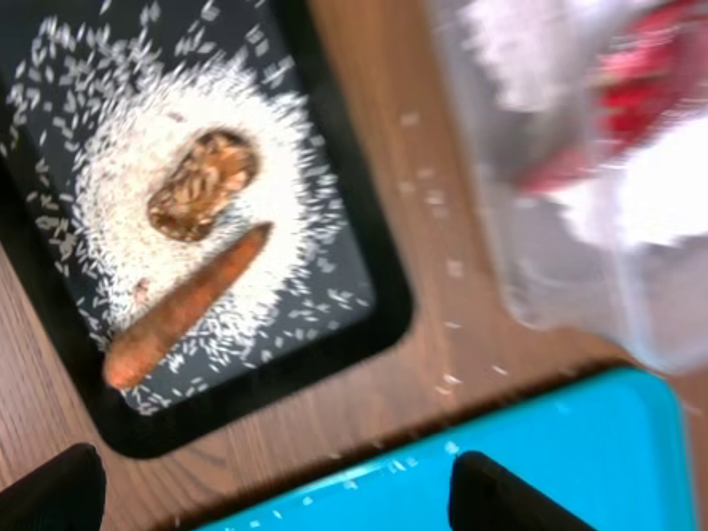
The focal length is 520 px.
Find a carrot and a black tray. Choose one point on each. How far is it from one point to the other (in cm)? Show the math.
Carrot: pixel (141, 348), depth ≈ 27.8 cm
Black tray: pixel (141, 437), depth ≈ 29.4 cm
Gap in the image plane ≈ 5.3 cm
Depth gap = 29.4 - 27.8 = 1.6 cm
Total distance = √(gap in the image plane² + depth gap²) = √(5.3² + 1.6²) = 5.5 cm
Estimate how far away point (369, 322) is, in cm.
32.6
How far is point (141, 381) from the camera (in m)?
0.31
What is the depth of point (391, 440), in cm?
34.8
